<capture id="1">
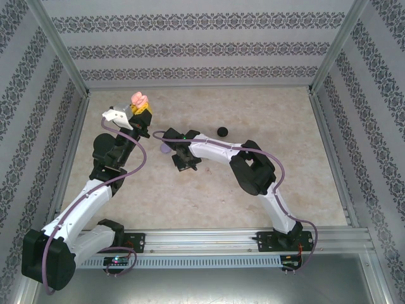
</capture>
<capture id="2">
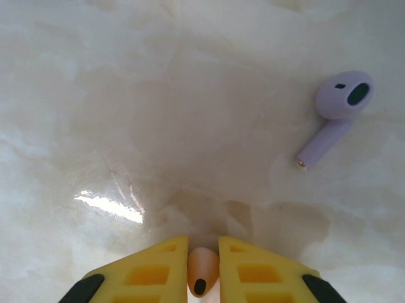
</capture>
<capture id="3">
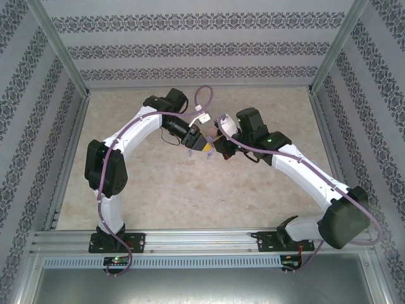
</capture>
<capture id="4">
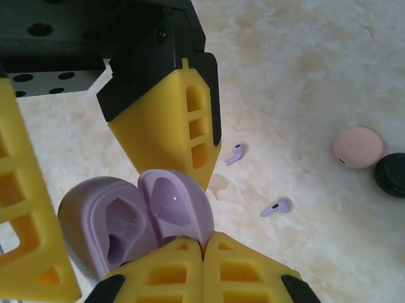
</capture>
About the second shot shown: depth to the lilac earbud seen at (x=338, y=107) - 70 mm
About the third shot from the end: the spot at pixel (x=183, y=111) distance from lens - 82 mm
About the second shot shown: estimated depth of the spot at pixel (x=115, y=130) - 83 mm
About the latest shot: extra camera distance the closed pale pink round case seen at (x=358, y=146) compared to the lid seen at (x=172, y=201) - 182 mm
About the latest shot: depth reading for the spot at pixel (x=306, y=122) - 318 mm
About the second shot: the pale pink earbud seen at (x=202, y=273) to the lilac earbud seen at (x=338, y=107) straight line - 67 mm
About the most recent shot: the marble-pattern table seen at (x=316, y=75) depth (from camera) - 340 mm
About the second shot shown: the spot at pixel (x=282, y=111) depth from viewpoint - 81 mm
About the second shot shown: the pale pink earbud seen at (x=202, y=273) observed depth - 83 mm
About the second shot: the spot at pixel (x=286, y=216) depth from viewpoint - 90 mm
